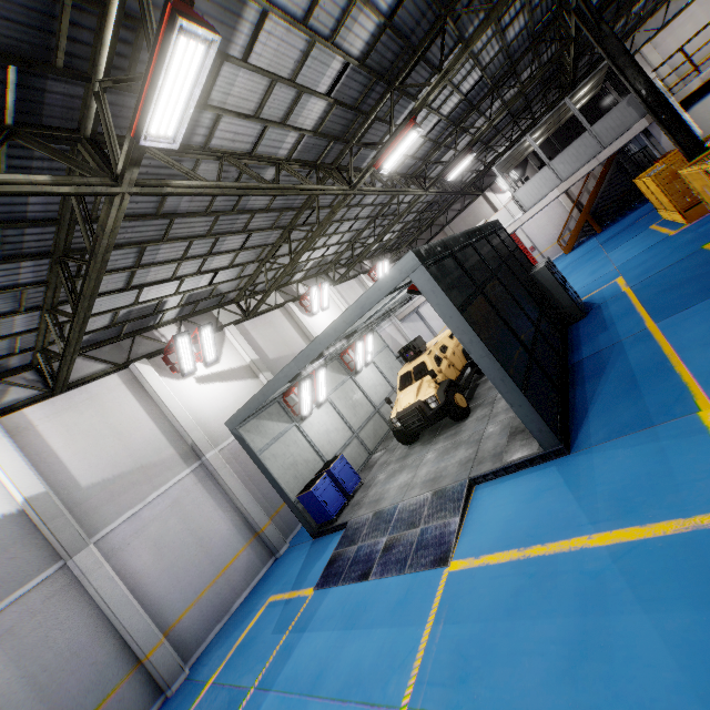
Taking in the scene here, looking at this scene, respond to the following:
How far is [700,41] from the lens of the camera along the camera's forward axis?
21594 mm

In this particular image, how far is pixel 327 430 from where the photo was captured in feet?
43.3

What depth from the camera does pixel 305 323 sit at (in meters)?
18.3

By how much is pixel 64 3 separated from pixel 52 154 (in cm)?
186

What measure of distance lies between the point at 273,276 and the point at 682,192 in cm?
1655

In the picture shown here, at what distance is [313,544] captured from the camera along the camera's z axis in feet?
34.9

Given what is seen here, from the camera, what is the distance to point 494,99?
54.3 ft

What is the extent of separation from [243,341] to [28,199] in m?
9.37

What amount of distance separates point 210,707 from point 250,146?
12.0 meters

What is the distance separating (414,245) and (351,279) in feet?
43.4

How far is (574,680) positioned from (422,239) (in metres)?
33.8

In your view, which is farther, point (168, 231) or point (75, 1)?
point (168, 231)

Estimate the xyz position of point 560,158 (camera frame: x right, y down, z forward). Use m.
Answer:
(10.15, -9.72, 17.52)

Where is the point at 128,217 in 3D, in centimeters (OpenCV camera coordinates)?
(-498, -300, 779)

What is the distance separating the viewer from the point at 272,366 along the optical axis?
15773 mm

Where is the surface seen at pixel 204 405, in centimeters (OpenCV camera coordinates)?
(-543, 182, 1283)

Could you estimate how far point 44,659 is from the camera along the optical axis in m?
7.62

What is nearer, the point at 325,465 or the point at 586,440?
the point at 586,440

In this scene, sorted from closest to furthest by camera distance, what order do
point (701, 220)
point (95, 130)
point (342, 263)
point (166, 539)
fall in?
1. point (95, 130)
2. point (166, 539)
3. point (701, 220)
4. point (342, 263)

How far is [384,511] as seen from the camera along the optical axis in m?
8.77

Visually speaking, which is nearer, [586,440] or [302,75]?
[586,440]

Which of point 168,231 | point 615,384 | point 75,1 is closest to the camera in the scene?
point 75,1

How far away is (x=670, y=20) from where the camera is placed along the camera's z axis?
21812 millimetres
